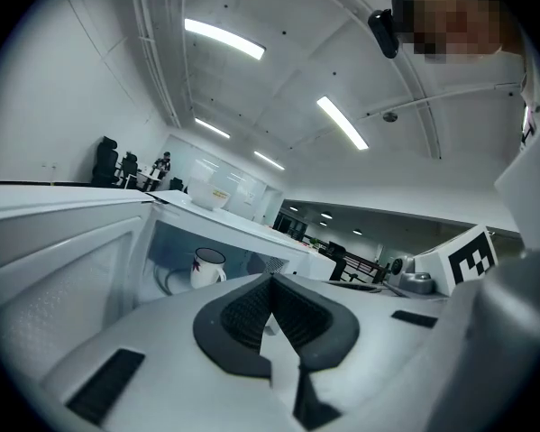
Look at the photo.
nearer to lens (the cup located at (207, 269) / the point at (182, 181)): The cup located at (207, 269).
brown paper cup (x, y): No brown paper cup in this image.
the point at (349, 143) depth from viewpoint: 3.04 m.
